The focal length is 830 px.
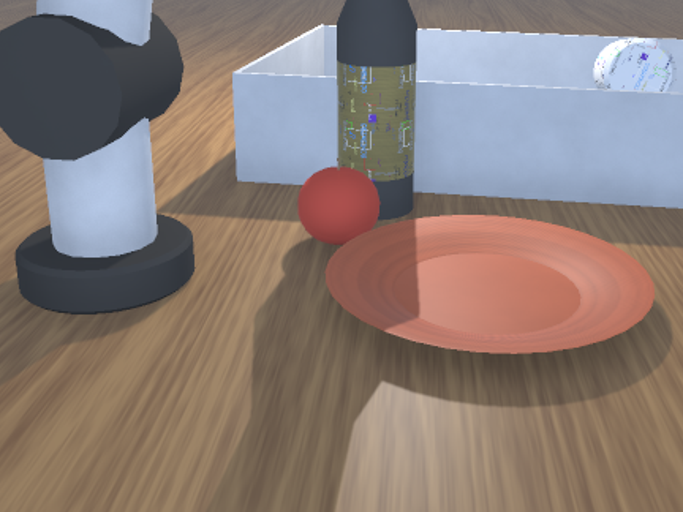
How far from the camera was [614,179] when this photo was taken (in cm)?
83.5

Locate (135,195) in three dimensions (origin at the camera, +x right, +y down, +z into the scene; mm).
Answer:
(-154, -47, 641)

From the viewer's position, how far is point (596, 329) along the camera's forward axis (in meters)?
0.568

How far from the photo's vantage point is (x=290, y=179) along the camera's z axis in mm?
911

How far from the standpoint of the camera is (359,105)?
2.518ft

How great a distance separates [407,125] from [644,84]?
332 millimetres

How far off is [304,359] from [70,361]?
0.502 ft

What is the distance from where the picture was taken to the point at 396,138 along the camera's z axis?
0.780 m

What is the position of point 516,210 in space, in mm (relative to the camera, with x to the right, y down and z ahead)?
(177, -45, 829)

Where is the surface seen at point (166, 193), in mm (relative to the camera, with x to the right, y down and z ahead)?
(-181, -67, 887)

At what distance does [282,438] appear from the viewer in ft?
1.609

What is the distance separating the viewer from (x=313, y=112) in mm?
875

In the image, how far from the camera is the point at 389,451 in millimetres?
476

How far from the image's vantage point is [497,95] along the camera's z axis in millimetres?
827
